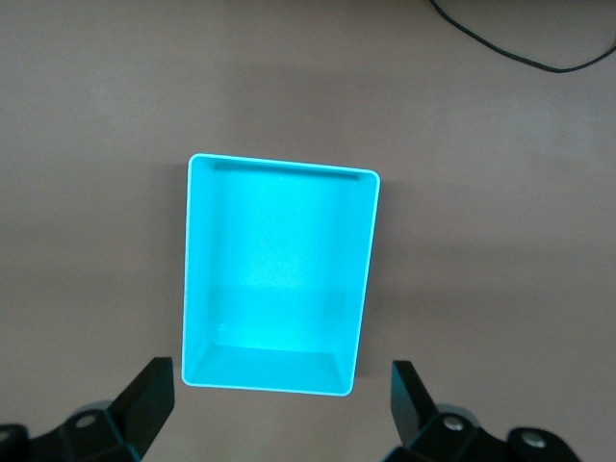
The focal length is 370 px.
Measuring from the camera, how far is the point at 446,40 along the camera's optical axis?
21.00 inches

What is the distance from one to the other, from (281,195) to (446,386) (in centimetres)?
42.9

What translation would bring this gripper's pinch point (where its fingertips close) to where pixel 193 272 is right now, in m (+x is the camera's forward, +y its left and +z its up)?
(0.333, 0.145, 0.006)

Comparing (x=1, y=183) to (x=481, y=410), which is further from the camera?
(x=481, y=410)

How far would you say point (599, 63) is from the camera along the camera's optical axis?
1.789 ft

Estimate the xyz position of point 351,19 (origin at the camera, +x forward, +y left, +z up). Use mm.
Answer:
(524, -59, 302)

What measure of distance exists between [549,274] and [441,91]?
0.34 meters

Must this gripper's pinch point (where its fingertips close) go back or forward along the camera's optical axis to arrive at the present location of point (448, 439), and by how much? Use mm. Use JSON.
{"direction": "back", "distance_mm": 66}

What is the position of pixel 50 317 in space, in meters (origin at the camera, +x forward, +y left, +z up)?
(0.593, 0.418, -0.136)

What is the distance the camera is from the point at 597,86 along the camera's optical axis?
55.1cm

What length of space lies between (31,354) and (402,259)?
2.049 ft

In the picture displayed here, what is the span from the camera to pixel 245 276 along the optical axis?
1.925 feet

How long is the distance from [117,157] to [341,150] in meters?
0.33

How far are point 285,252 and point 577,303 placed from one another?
1.618ft

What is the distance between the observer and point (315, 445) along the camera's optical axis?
2.132 ft

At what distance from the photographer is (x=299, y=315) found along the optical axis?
601 millimetres

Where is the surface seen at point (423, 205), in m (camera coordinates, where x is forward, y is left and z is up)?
(0.577, -0.174, 0.042)

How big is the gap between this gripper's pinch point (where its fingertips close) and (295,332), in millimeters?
454

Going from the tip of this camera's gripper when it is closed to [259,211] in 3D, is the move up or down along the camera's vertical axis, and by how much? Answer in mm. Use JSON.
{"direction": "up", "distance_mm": 92}

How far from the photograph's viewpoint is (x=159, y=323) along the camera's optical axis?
1.972ft

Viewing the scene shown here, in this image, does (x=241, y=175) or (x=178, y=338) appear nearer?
(x=241, y=175)

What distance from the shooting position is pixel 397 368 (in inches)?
5.48

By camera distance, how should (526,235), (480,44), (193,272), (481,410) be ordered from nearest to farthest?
(193,272) < (480,44) < (526,235) < (481,410)

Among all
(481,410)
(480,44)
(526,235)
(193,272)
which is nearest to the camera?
(193,272)

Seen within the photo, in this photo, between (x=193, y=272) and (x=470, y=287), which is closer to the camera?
(x=193, y=272)

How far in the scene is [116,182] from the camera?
1.826 ft

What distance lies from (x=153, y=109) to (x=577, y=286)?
2.382 ft
